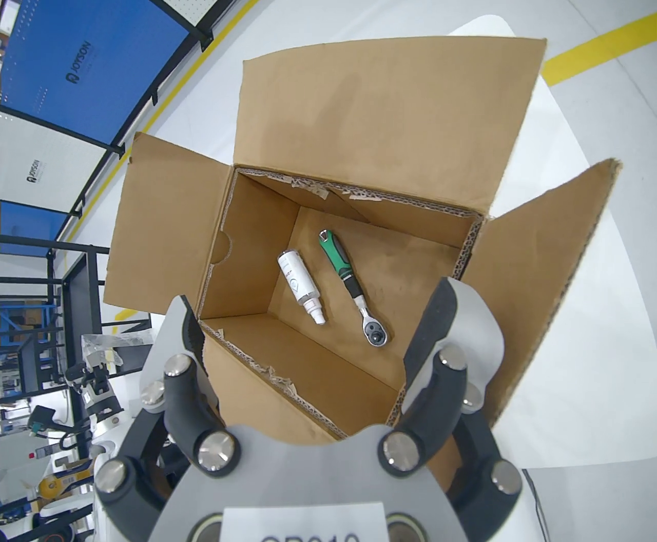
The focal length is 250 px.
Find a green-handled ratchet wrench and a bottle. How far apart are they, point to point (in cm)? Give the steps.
Green-handled ratchet wrench: pixel (377, 337), depth ≈ 36.0 cm
Bottle: pixel (300, 281), depth ≈ 40.2 cm
Gap across the image ≈ 14.0 cm
Depth gap = 40.2 - 36.0 = 4.2 cm
Distance = √(gap across the image² + depth gap²) = √(14.0² + 4.2²) = 14.6 cm
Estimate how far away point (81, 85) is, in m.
1.786
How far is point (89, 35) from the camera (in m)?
1.491
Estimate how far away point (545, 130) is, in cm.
27.5
